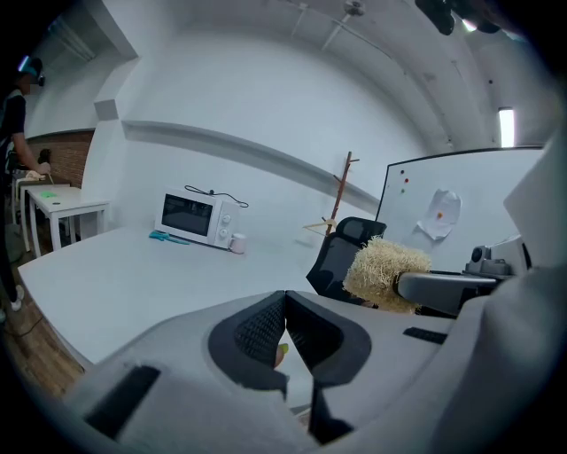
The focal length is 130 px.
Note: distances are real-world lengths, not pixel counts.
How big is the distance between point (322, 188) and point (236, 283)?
1147 mm

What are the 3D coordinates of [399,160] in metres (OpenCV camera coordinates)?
(1.499, -0.837, 1.306)

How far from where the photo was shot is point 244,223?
1.141 metres

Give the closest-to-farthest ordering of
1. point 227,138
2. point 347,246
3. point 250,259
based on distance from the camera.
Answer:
point 250,259
point 347,246
point 227,138

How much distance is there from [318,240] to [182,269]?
1201mm

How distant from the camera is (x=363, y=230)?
2.444 ft

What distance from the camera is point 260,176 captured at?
1.110 metres

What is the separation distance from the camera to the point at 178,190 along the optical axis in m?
0.564

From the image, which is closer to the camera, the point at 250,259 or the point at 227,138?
the point at 250,259

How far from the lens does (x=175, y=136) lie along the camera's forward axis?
33.82 inches

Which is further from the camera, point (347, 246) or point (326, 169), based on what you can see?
point (326, 169)

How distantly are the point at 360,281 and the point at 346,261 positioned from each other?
73.6 centimetres

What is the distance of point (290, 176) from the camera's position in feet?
3.836

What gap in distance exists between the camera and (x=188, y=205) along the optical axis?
0.588 m

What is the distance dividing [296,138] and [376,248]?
3.747ft

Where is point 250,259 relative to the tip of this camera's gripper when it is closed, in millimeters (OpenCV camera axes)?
(-180, 124, 563)

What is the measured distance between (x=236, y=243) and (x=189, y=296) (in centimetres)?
39.3

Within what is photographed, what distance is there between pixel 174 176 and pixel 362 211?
193.5 cm

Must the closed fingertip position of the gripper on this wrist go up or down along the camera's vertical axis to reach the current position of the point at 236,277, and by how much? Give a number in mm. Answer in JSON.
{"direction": "down", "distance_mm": 146}

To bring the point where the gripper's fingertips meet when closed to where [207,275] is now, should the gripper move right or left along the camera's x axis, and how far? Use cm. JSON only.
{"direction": "left", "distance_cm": 27.9}

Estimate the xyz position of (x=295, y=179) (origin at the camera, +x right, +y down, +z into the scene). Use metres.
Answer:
(0.112, -0.423, 1.186)

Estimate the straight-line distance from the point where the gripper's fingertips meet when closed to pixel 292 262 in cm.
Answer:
72.7

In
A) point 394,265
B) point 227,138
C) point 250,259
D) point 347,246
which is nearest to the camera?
point 394,265

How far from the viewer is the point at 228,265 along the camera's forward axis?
1.775 ft

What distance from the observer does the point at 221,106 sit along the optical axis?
2.618 feet

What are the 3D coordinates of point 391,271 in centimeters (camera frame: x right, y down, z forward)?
(10.2, 4.4, 10.3)

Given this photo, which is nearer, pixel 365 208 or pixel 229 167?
pixel 229 167
